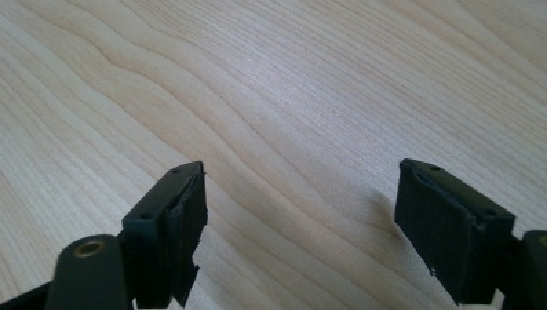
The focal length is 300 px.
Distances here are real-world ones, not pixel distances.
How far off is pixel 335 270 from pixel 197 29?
0.129 metres

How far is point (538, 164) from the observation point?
112 mm

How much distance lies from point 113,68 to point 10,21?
0.253 feet

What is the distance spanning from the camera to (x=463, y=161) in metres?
0.115

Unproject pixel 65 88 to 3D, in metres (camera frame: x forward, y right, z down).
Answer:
(0.148, -0.102, -0.033)

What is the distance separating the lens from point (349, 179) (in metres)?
0.118

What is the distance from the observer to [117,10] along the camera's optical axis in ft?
0.534

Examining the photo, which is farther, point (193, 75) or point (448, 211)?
point (193, 75)

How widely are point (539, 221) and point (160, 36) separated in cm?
18.1

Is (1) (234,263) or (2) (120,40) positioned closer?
(1) (234,263)

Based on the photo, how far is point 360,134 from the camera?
4.86 inches

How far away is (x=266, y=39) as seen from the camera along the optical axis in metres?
0.145

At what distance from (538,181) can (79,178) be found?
0.605 ft

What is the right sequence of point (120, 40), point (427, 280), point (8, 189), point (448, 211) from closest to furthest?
point (448, 211)
point (427, 280)
point (8, 189)
point (120, 40)

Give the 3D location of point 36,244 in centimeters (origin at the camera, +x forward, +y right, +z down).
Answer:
(12.2, -9.7, 3.7)

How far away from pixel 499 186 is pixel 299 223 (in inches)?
3.01

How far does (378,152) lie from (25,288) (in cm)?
14.8

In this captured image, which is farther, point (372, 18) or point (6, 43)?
point (6, 43)

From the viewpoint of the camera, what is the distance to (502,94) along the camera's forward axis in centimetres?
12.3

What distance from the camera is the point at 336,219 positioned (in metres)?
0.113

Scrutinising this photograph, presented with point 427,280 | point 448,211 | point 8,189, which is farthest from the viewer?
point 8,189

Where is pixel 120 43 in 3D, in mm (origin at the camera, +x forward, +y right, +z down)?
(154, -78, -57)

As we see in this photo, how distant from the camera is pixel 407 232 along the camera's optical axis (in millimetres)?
98
